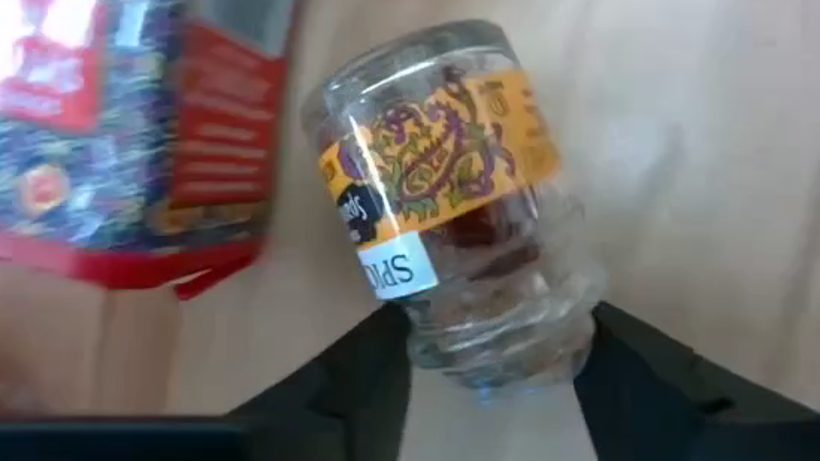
gap fingertips the red tin at (129,120) - 7.7 cm
